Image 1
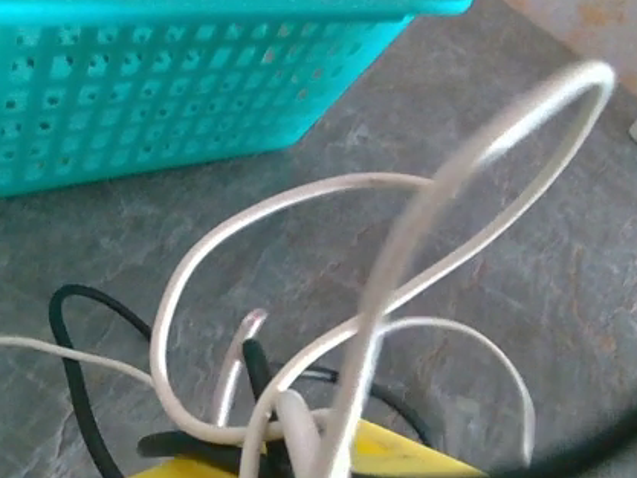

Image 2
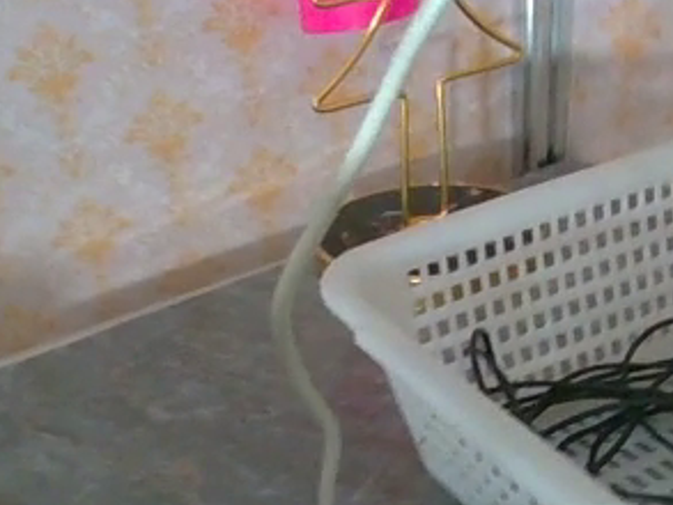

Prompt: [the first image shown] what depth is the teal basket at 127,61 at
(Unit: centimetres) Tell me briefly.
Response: Its depth is about 17.8 centimeters.

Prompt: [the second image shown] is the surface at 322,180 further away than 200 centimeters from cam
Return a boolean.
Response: false

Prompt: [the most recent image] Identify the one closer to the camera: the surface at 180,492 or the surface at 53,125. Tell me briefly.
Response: The surface at 180,492 is in front.

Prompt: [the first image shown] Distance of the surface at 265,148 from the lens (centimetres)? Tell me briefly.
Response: 28.2 centimeters, roughly.

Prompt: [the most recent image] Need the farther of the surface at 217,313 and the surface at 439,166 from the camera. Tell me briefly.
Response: I think the surface at 439,166.

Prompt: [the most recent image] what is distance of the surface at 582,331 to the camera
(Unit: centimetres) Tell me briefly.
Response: 46.1 centimeters.

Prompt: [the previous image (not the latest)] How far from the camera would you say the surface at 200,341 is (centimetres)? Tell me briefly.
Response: 20.9 centimeters.

